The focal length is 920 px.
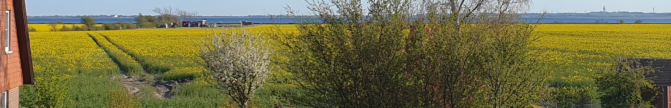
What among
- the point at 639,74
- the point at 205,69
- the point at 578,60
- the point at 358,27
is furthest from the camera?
the point at 578,60

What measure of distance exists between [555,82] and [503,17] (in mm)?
11576

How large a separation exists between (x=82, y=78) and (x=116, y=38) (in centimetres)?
2359

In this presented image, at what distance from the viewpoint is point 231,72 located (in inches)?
1124

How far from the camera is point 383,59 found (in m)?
16.6

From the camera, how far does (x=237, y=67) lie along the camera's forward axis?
93.5ft

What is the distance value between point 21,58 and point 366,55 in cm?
723

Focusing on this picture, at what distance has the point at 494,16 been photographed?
939 inches

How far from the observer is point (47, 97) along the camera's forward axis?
93.0 ft

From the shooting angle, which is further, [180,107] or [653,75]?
[180,107]

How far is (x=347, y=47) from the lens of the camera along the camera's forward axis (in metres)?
16.5

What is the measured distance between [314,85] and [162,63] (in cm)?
2826

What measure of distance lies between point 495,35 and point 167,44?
4021 centimetres

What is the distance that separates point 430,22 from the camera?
1725cm

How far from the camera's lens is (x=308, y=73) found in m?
17.1

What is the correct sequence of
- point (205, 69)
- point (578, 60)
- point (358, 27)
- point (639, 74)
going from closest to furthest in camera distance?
1. point (358, 27)
2. point (639, 74)
3. point (205, 69)
4. point (578, 60)

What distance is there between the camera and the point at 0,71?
16.7 m

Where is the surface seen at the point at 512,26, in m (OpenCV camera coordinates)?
(3.40, -0.53, 17.47)

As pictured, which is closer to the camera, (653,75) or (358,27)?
(358,27)

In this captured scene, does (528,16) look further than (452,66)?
Yes

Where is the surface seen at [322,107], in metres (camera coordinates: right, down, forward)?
(-0.22, 0.99, 17.15)

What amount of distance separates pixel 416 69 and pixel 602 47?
34.9 meters

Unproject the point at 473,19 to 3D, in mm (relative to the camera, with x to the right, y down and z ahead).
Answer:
(3635, -914, 23995)
